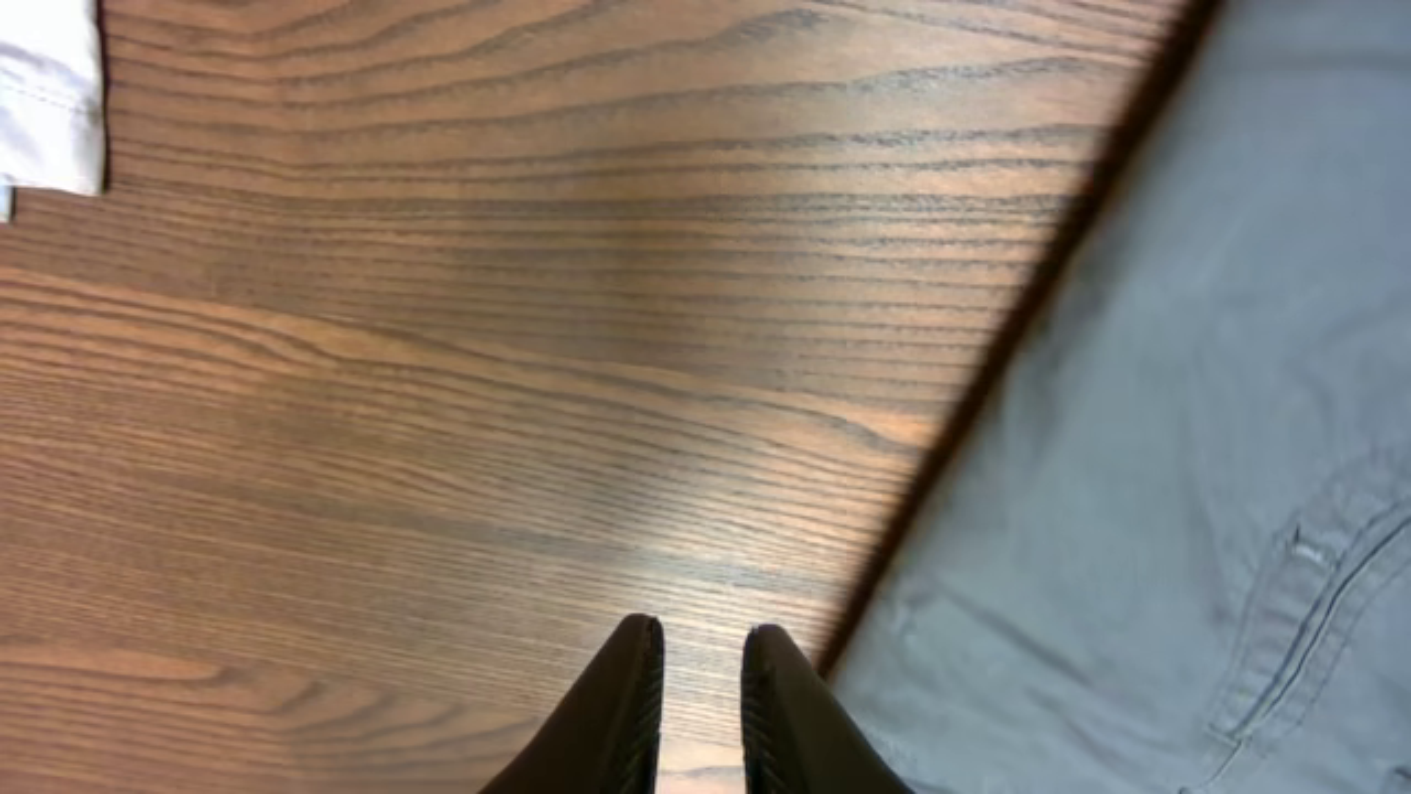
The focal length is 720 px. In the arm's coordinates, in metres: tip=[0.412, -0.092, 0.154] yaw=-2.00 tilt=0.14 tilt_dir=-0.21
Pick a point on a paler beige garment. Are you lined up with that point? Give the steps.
Paler beige garment: at (51, 54)
Spot straight below the gripper: (721, 349)
Gap right in the image ≈ -0.203 m
Gap up in the image ≈ 0.090 m
Image right, in the arm's axes = (cos(yaw), sin(yaw)) = (cos(-2.00), sin(-2.00)) = (-0.416, -0.909)
Image up, in the arm's axes = (-sin(yaw), cos(yaw)) = (0.909, -0.416)
Move = gap right × image right + gap up × image up = -0.203 × (-0.416, -0.909) + 0.090 × (0.909, -0.416) = (0.166, 0.147) m
New position = tip + move = (0.412, -0.092) + (0.166, 0.147) = (0.578, 0.055) m
Distance to move = √(0.166² + 0.147²) = 0.222 m
Lined up (within 0.02 m)? 0.222 ≥ 0.02, so no
